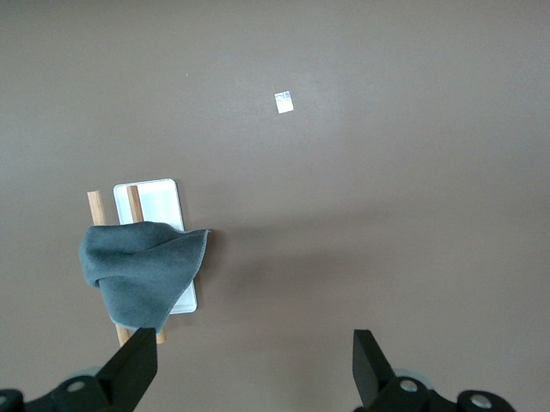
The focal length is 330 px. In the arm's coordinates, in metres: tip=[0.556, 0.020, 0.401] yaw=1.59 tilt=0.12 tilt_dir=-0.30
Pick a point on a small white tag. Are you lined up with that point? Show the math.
Small white tag: at (284, 99)
Spot straight below the gripper: (280, 198)
Gap right in the picture ~ 0.009 m
Gap up in the picture ~ 0.161 m
Picture right, in the arm's axes = (cos(yaw), sin(yaw)) = (cos(1.59), sin(1.59)) = (-0.019, 1.000)
Picture up, in the arm's axes = (-sin(yaw), cos(yaw)) = (-1.000, -0.019)
Move = gap right * picture right + gap up * picture up = 0.009 * (-0.019, 1.000) + 0.161 * (-1.000, -0.019) = (-0.161, 0.006) m
Target = tip + move = (0.556, 0.020) + (-0.161, 0.006) = (0.395, 0.026) m
Length of the move = sqrt((-0.161)**2 + 0.006**2) = 0.161 m
Lined up (within 0.02 m)? 0.161 >= 0.02, so no
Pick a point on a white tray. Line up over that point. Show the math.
White tray: at (159, 197)
Spot straight below the gripper: (280, 198)
Gap right in the picture ~ -0.203 m
Gap up in the picture ~ 0.007 m
Picture right, in the arm's axes = (cos(yaw), sin(yaw)) = (cos(1.59), sin(1.59)) = (-0.019, 1.000)
Picture up, in the arm's axes = (-sin(yaw), cos(yaw)) = (-1.000, -0.019)
Move = gap right * picture right + gap up * picture up = -0.203 * (-0.019, 1.000) + 0.007 * (-1.000, -0.019) = (-0.003, -0.203) m
Target = tip + move = (0.556, 0.020) + (-0.003, -0.203) = (0.553, -0.183) m
Length of the move = sqrt((-0.003)**2 + (-0.203)**2) = 0.203 m
Lined up to begin with (within 0.02 m)? 0.203 >= 0.02, so no
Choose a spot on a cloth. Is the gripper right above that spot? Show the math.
Cloth: at (142, 263)
Spot straight below the gripper: (280, 198)
Gap right in the picture ~ -0.185 m
Gap up in the picture ~ -0.063 m
Picture right, in the arm's axes = (cos(yaw), sin(yaw)) = (cos(1.59), sin(1.59)) = (-0.019, 1.000)
Picture up, in the arm's axes = (-sin(yaw), cos(yaw)) = (-1.000, -0.019)
Move = gap right * picture right + gap up * picture up = -0.185 * (-0.019, 1.000) + (-0.063) * (-1.000, -0.019) = (0.067, -0.184) m
Target = tip + move = (0.556, 0.020) + (0.067, -0.184) = (0.623, -0.164) m
Length of the move = sqrt(0.067**2 + (-0.184)**2) = 0.196 m
Lined up (within 0.02 m)? 0.196 >= 0.02, so no
